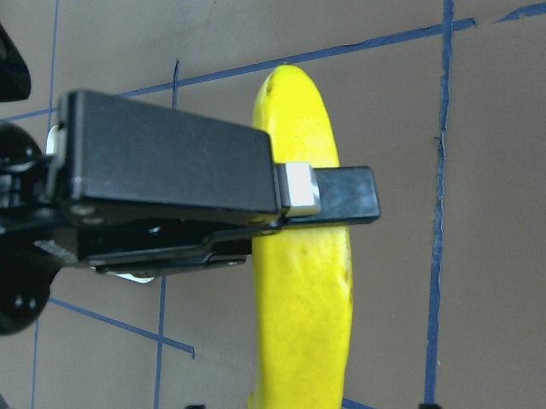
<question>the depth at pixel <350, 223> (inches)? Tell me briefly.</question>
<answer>It's about 5.3 inches away.</answer>
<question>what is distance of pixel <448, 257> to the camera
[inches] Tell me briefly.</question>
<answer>About 14.9 inches from the camera.</answer>
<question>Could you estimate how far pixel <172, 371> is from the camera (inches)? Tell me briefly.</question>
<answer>Roughly 23.3 inches from the viewpoint.</answer>
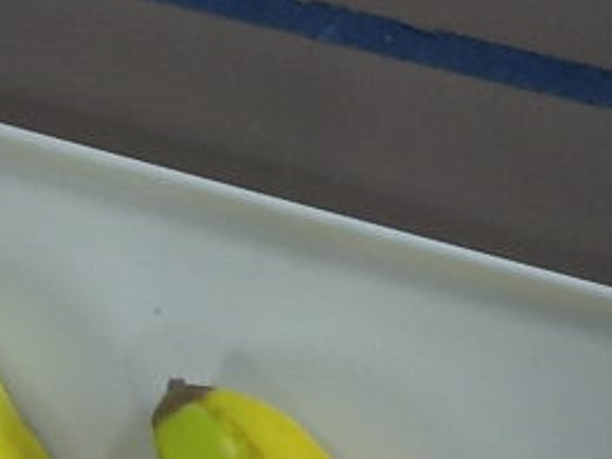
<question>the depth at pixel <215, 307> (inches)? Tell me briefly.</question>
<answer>It's about 11.1 inches away.</answer>
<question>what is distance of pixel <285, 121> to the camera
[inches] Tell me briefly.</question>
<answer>About 11.1 inches from the camera.</answer>
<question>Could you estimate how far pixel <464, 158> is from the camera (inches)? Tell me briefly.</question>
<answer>Roughly 11.0 inches from the viewpoint.</answer>
